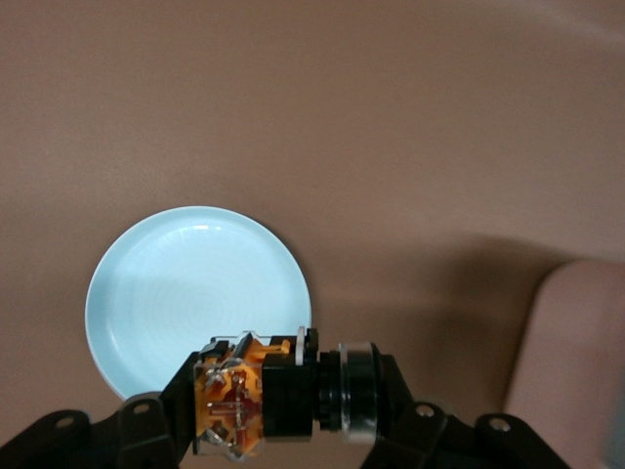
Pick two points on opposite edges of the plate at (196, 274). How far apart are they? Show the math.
Actual size ≈ 17.9 cm
Edge pixels: (86, 331), (287, 249)
Apparent size = √((287 - 86)² + (331 - 249)²) = 217 px
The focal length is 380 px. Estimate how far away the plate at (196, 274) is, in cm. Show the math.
Distance from the camera = focal length × actual size / apparent size = 380 × 17.9 / 217 = 31.3 cm
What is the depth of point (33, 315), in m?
0.323
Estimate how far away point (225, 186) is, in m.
0.332
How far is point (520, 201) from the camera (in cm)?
35.7
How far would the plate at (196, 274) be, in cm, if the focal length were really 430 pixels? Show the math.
Distance from the camera = focal length × actual size / apparent size = 430 × 17.9 / 217 = 35.5 cm
